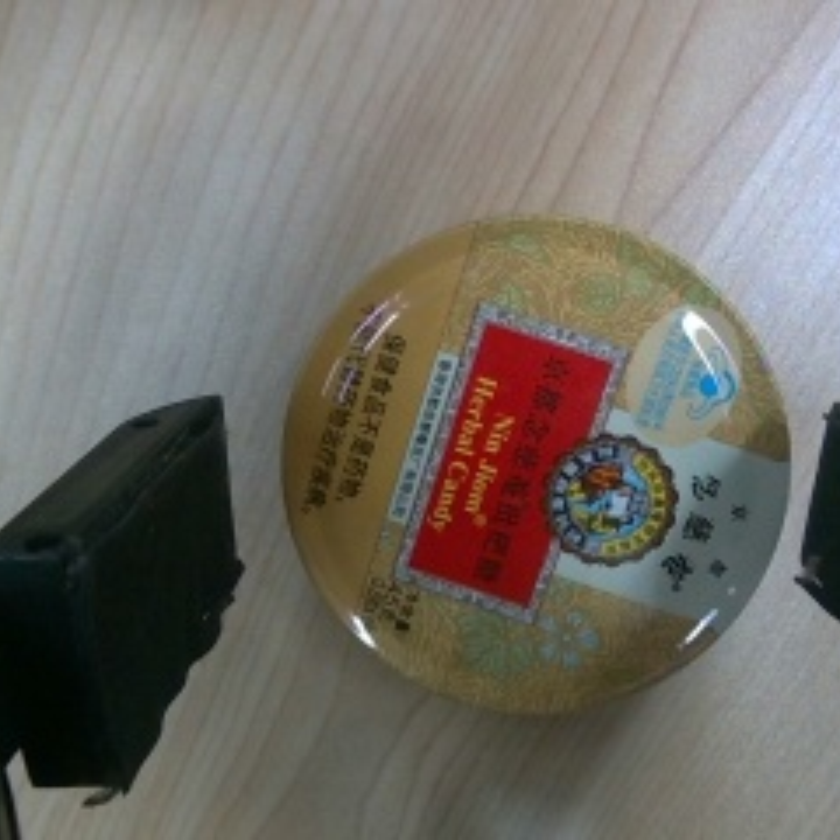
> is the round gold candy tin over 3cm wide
Yes
